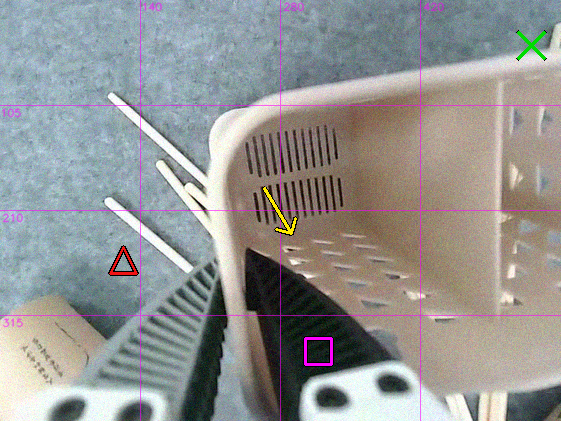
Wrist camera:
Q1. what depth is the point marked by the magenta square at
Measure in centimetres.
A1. Around 8.8 centimeters

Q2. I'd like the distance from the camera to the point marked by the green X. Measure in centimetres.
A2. Around 25.9 centimeters

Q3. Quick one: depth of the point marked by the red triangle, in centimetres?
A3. Around 24.4 centimeters

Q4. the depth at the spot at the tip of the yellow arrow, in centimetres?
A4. Around 24.9 centimeters

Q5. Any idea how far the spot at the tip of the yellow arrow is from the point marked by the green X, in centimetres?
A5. Around 20.0 centimeters

